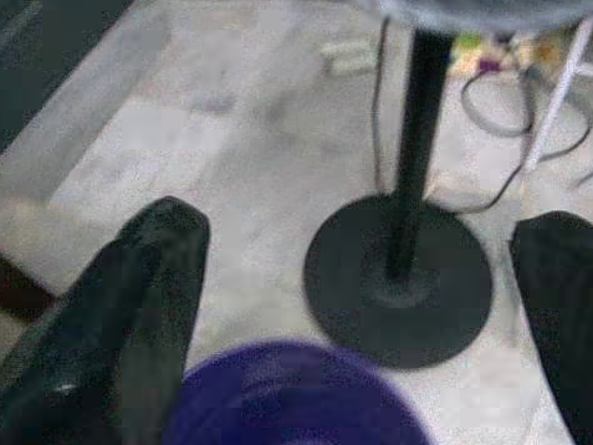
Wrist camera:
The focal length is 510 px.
Relative to the surface at (515, 430), the surface at (525, 139) is further back by 22 cm.
In this image, the depth of the surface at (25, 19) is roughly 94 cm.
Comparing how far the surface at (260, 139) and the surface at (131, 281) are from the camera, the nearer is the surface at (131, 281).
distance from the surface at (515, 430) to the surface at (260, 139) is roughly 63 cm
Relative to the camera, the surface at (60, 119) sits at a depth of 102 cm.
In this image, the depth of the surface at (139, 187) is roughly 93 cm.
